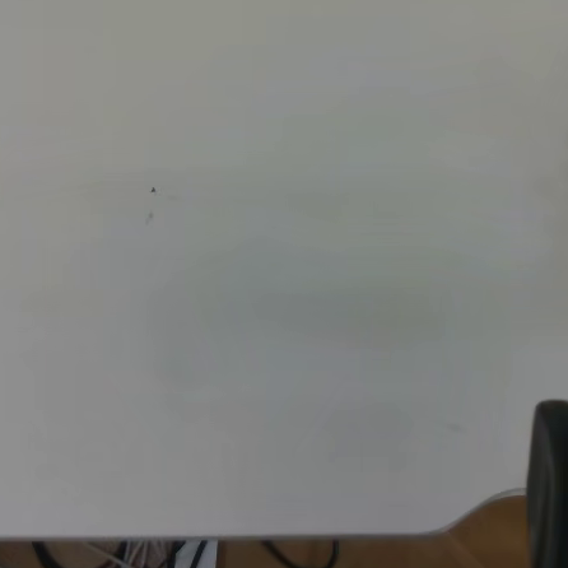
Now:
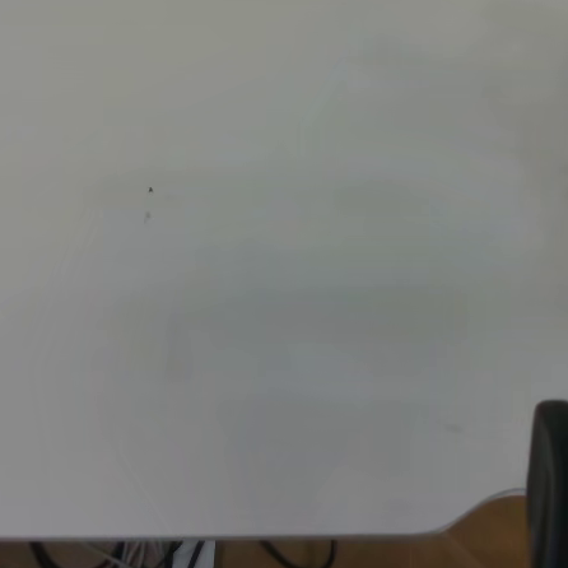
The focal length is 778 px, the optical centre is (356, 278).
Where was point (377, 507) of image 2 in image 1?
[378, 507]
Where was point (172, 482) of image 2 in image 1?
[173, 482]
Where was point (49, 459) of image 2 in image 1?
[50, 458]
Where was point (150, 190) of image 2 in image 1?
[152, 190]
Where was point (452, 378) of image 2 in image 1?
[453, 379]
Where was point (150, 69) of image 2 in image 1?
[153, 70]
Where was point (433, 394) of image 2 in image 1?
[434, 394]
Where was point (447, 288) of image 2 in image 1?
[449, 289]
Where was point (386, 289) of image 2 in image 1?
[387, 290]
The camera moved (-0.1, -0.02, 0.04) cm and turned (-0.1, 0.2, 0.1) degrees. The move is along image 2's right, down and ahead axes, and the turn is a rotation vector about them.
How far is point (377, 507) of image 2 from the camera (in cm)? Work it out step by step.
Same point in image 1: (378, 507)
Lens distortion: small
Corrected for the turn = (378, 507) rotated by (0.1, -0.2, -0.1) degrees = (376, 505)
Disparity in y = 505 - 507 = -2 px, too small to triangulate
Depth by eye ≈ 46.6 cm
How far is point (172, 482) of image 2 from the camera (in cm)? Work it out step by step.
Same point in image 1: (173, 482)
Lens distortion: small
Corrected for the turn = (173, 482) rotated by (0.1, -0.2, -0.1) degrees = (171, 481)
Disparity in x = 171 - 172 = -1 px, too small to triangulate
Depth by eye ≈ 47.4 cm
